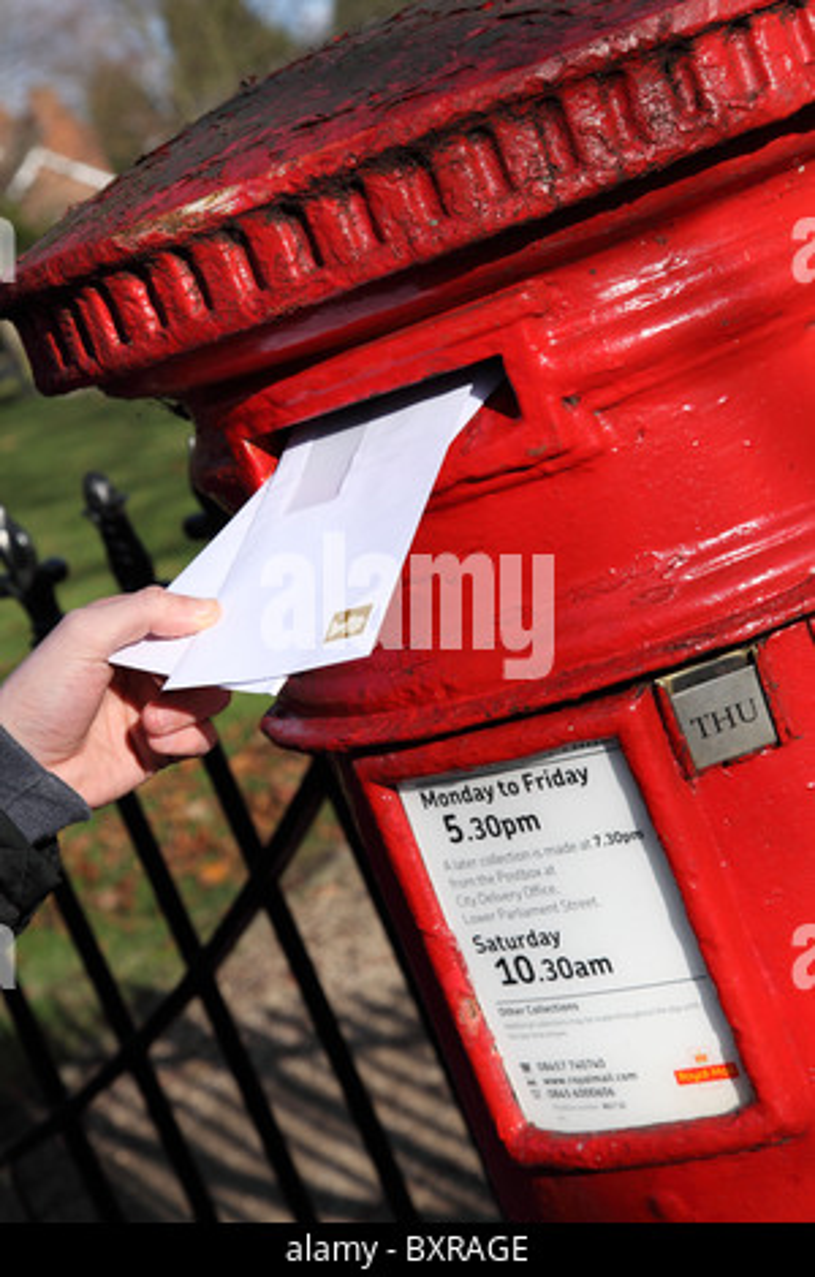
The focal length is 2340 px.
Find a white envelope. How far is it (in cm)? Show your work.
Location: (316, 544)
Edge pixels: (169, 688), (479, 370)
Apparent size = √((479 − 169)² + (688 − 370)²) = 444 px
Physical size ≈ 17.5 cm
Depth = focal length × physical size / apparent size = 2340 × 17.5 / 444 = 92.2 cm
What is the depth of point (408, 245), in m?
0.836
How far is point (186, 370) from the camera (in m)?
0.922
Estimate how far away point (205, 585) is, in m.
0.980
